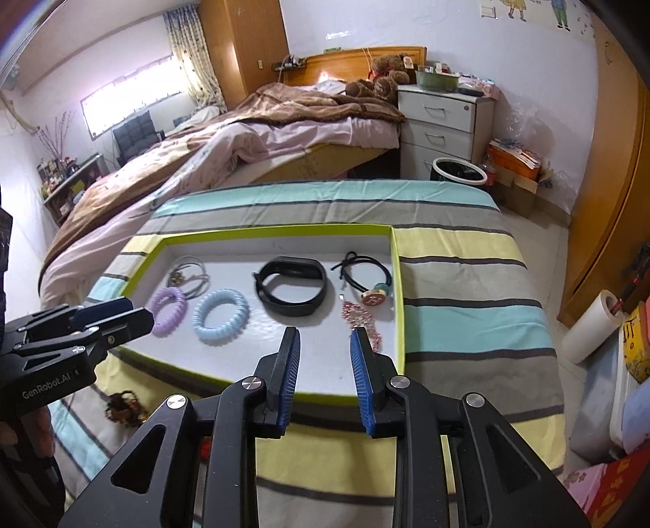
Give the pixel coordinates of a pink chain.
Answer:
(362, 319)

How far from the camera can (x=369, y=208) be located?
29.6cm

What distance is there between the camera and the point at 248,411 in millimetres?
66

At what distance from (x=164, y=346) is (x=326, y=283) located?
0.165m

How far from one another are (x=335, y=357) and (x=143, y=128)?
2.876 metres

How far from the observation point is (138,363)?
0.185 meters

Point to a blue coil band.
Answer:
[220,311]

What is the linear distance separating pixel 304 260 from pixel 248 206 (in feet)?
0.585

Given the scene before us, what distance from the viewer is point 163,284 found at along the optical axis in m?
0.258

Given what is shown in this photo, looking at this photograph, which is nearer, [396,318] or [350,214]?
[396,318]

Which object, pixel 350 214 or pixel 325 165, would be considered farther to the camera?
pixel 325 165

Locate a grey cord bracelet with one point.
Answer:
[189, 274]

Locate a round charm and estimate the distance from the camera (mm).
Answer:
(373, 297), 188 mm

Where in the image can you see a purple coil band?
(169,305)

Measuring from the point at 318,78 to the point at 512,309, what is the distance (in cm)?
222.3

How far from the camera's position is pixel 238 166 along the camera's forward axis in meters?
0.773

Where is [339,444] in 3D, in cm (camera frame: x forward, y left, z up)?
(13.1, -1.1, -10.9)

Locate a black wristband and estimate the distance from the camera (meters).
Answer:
[293,286], 0.225 meters

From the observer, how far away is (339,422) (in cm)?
14.2

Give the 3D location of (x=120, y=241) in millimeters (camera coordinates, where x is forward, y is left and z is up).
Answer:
(529, 569, 87)

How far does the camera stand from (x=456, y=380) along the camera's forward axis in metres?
0.144

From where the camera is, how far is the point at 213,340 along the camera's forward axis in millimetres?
195

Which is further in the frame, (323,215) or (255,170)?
(255,170)
